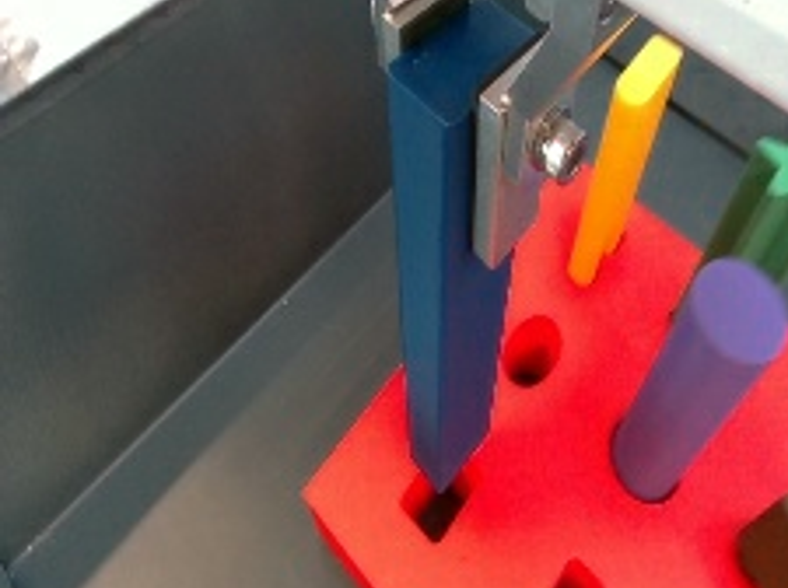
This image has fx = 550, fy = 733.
Quick one: in the image, is the blue bar @ <453, 306> right of the yellow-orange block @ <642, 89> or left of it?
left
With the wrist camera held in place, toward which side should the purple cylinder @ <733, 320> be moved to centre it horizontally in the image?
left
The yellow-orange block @ <642, 89> doesn't move. Which direction in the frame, up or down, does the purple cylinder @ <733, 320> have to travel to reach it?
up
